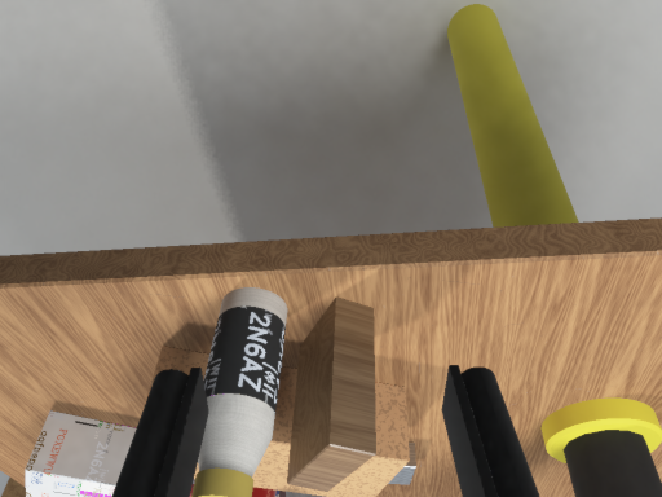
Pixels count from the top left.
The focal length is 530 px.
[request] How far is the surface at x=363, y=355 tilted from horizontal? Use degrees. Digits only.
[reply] 90
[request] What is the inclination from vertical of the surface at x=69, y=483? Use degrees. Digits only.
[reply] 88
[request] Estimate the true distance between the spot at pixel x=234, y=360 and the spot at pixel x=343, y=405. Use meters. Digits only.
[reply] 0.07
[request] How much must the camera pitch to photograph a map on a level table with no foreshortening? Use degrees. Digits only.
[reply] 47
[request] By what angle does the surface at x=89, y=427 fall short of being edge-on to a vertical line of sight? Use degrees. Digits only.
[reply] 0
